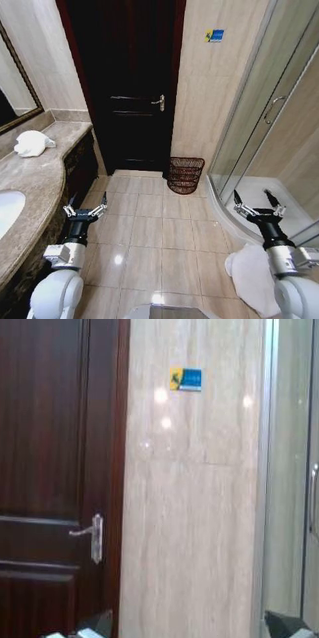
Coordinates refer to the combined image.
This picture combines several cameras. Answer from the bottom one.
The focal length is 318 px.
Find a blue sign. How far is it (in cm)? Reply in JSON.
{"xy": [187, 378], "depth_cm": 124.4}
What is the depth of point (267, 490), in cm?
123.0
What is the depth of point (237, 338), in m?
1.260
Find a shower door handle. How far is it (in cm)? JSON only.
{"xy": [313, 495], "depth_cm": 82.8}
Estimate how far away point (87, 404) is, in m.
1.329
